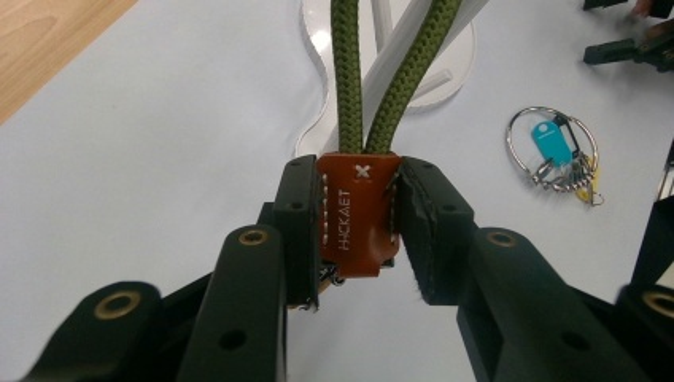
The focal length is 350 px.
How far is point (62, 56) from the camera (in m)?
0.261
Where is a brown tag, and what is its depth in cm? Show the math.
Location: (358, 234)
Opposite edges: (356, 276), (358, 155)
Apparent span = sqrt((358 - 356)^2 + (276 - 155)^2) = 121 px
Physical span ≈ 3.5 cm
Depth = focal length * physical span / apparent span = 350 * 3.5 / 121 = 10.1 cm
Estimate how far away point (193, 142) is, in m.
0.255
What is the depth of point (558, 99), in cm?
36.1
